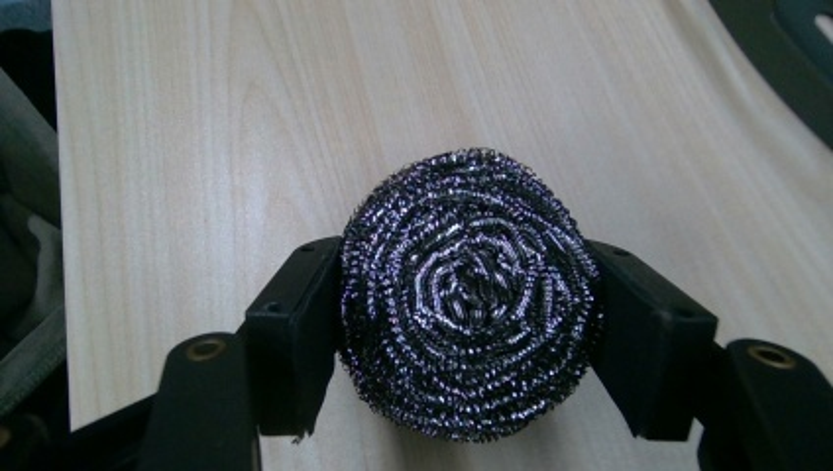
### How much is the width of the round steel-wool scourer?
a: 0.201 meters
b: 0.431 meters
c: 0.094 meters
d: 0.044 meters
d: 0.044 meters

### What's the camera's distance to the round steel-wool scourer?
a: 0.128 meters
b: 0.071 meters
b: 0.071 meters

